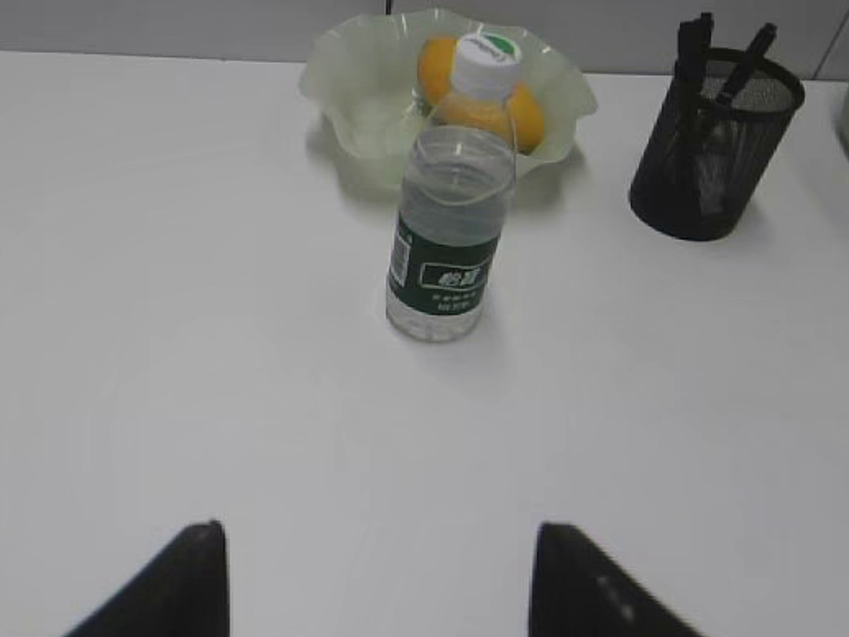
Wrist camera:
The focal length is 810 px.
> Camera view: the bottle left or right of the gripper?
right
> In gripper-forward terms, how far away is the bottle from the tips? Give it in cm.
roughly 31.0 centimetres
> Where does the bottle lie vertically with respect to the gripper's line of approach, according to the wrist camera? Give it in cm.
up by 1.8 centimetres
